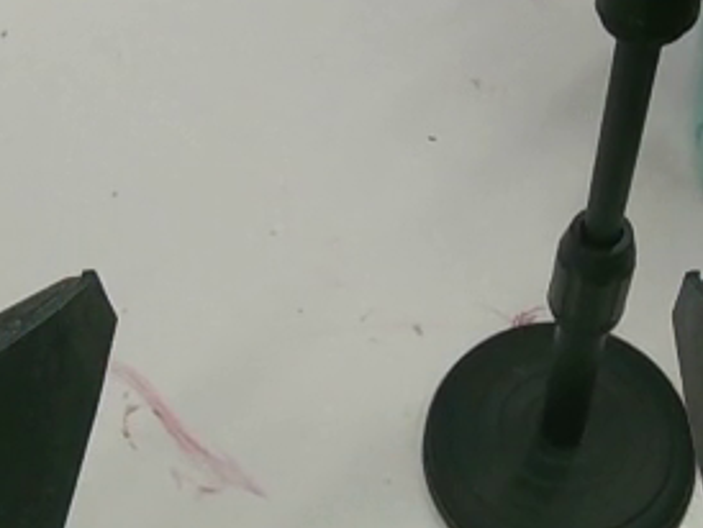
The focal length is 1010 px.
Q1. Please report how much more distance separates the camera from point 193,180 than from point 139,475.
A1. ~9.0 cm

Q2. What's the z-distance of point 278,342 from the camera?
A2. ~45.6 cm

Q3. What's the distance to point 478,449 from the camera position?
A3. ~40.6 cm

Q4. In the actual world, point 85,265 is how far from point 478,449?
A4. ~20.9 cm

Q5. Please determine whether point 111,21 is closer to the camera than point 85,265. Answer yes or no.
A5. No

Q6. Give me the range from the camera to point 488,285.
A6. ~46.4 cm

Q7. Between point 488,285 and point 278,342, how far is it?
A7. ~9.9 cm

